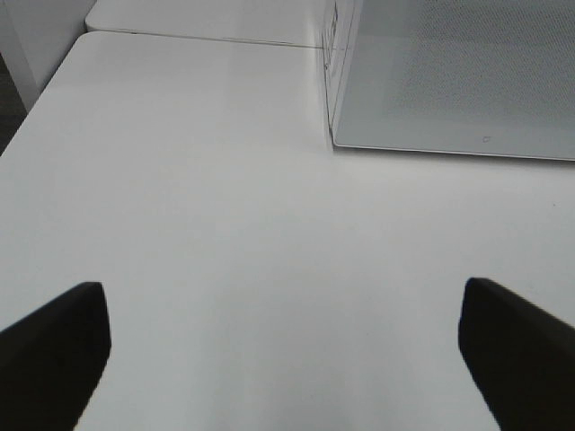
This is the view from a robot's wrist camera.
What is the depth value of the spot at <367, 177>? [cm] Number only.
49.3
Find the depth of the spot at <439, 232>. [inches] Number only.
17.5
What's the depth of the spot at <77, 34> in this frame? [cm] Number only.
67.1
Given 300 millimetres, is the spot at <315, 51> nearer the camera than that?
No.
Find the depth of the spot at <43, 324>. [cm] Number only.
9.2
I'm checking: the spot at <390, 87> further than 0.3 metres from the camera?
Yes.
